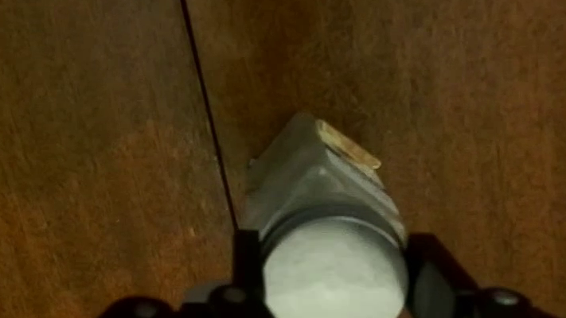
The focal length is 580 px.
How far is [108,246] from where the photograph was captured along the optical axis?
278 mm

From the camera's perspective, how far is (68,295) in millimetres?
285

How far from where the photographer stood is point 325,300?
0.164m

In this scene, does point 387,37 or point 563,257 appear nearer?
point 387,37

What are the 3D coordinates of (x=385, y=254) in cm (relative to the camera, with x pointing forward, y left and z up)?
(16.2, -2.8, -2.6)

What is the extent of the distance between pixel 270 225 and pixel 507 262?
0.166m

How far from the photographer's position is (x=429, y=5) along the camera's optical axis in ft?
0.837

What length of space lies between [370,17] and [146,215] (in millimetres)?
134

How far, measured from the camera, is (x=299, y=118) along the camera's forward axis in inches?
10.16

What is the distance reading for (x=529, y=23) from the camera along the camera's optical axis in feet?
0.849

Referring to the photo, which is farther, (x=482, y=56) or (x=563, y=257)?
(x=563, y=257)

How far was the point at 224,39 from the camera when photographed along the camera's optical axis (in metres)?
0.254

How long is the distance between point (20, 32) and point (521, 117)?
22.2cm

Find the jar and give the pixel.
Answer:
(294, 176)

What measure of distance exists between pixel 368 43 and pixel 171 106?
0.293 feet

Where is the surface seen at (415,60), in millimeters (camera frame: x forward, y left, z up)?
(261, -56, 42)

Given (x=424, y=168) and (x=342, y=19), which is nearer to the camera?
(x=342, y=19)

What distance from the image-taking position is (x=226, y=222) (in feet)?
0.910

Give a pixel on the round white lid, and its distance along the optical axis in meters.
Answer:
[335,283], 0.163 meters
